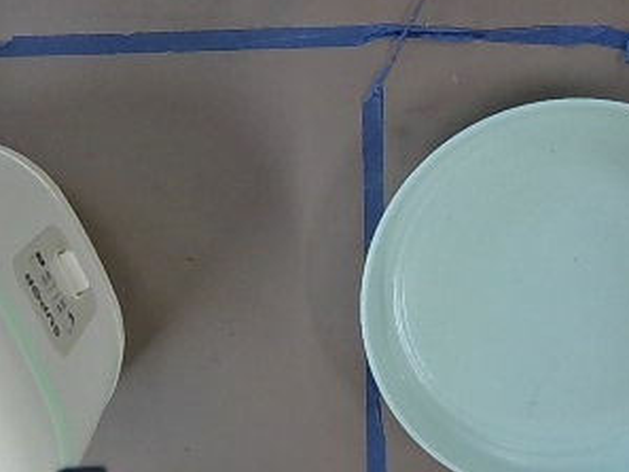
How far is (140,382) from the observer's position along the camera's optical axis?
51.5cm

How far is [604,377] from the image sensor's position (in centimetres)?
50.1

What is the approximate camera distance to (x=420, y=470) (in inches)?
20.63

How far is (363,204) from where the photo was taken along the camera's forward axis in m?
0.488

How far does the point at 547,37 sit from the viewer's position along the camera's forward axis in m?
0.464

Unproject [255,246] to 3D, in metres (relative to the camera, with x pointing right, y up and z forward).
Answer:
(-0.030, -0.005, 0.495)

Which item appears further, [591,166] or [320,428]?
[320,428]

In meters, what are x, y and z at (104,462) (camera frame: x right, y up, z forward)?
(-0.109, -0.117, 0.527)

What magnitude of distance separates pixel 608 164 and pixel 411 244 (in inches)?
4.02

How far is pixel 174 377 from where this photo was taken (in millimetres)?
514

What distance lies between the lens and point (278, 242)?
0.494m

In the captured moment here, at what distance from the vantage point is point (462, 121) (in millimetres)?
476

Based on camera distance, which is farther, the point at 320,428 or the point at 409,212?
the point at 320,428

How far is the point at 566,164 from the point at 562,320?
0.263ft

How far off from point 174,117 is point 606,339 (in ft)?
0.792

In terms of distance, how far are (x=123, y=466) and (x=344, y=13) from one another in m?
0.261

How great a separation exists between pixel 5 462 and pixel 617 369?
304mm

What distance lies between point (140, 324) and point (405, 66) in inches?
7.38

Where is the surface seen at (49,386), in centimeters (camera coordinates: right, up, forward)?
(-9.4, -5.3, 35.5)

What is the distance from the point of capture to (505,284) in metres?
0.488
